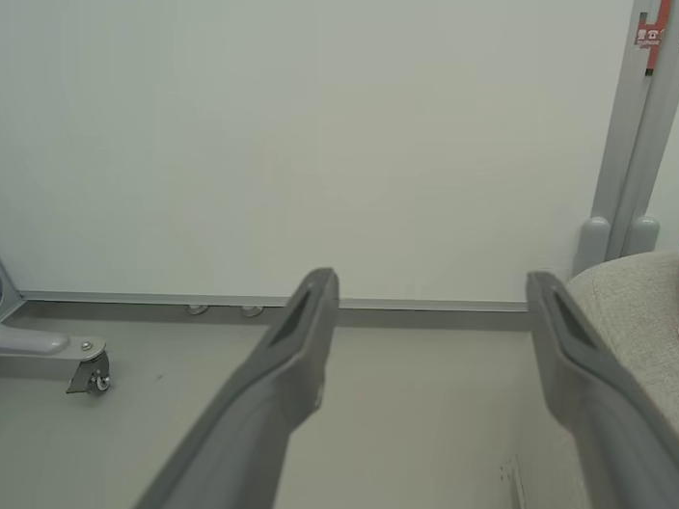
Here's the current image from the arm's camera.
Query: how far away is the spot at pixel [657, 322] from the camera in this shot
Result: approx. 30.0 cm
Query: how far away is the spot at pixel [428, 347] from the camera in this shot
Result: approx. 80.1 cm
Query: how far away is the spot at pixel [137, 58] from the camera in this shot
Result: approx. 66.0 cm
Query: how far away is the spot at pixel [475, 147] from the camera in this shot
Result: approx. 62.5 cm
